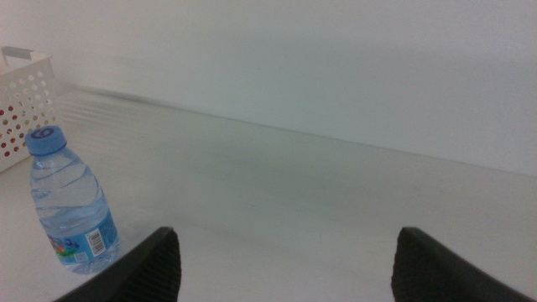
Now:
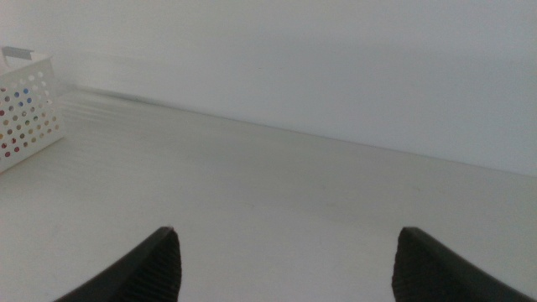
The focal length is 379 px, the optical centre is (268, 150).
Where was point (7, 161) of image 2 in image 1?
[6, 160]
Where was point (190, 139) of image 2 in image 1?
[190, 139]
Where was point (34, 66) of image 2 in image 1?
[34, 66]
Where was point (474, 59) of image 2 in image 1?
[474, 58]
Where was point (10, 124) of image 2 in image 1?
[9, 124]
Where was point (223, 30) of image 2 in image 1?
[223, 30]
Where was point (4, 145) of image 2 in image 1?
[4, 144]
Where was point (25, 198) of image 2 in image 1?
[24, 198]
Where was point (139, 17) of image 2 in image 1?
[139, 16]
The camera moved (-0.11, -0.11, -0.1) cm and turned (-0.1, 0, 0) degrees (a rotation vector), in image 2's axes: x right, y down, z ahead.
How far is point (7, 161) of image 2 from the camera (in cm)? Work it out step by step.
Same point in image 1: (6, 160)
Lens distortion: small
Without the rotation = (6, 160) rotated by (0.1, 0, 0) degrees = (6, 159)
Parallax in y = 159 - 161 = -2 px, too small to triangulate
Depth: about 58.6 cm
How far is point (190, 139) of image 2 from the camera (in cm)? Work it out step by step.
Same point in image 1: (190, 139)
Lens distortion: small
Without the rotation = (190, 139) rotated by (0.1, 0, 0) degrees = (190, 138)
Parallax in y = 138 - 139 = -1 px, too small to triangulate
Depth: about 66.1 cm
